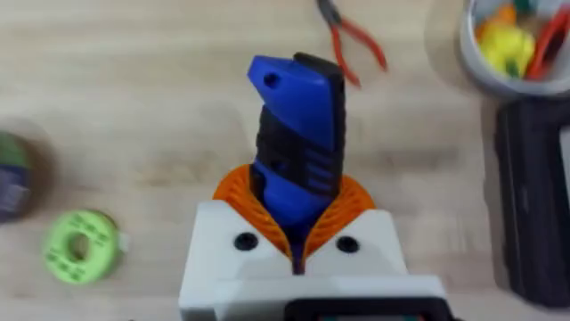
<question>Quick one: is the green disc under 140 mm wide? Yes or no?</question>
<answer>yes</answer>
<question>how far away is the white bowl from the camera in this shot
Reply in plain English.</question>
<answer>Around 374 mm.</answer>
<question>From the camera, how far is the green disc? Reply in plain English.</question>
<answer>The green disc sits about 425 mm away.</answer>
